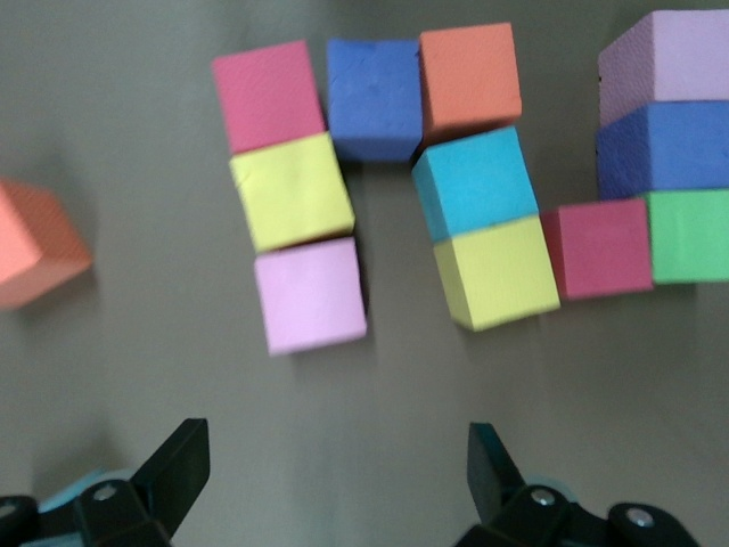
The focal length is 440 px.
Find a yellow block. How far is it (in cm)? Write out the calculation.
Location: (289, 182)
Edge pixels: (244, 206), (343, 181)
Apparent size = √((343 − 244)² + (206 − 181)²) = 102 px
True size ≈ 6.4 cm
Depth = focal length × true size / apparent size = 440 × 6.4 / 102 = 27.6 cm
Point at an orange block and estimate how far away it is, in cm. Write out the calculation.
Location: (472, 96)
Edge pixels: (422, 89), (517, 79)
Apparent size = √((517 − 422)² + (89 − 79)²) = 96 px
True size ≈ 6.1 cm
Depth = focal length × true size / apparent size = 440 × 6.1 / 96 = 28.0 cm
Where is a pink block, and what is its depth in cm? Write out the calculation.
Location: (267, 86)
Edge pixels: (221, 106), (316, 85)
Apparent size = √((316 − 221)² + (106 − 85)²) = 97 px
True size ≈ 6.0 cm
Depth = focal length × true size / apparent size = 440 × 6.0 / 97 = 27.2 cm
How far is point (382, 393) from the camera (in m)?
0.34
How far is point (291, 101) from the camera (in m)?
0.28
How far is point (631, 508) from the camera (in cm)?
10.0
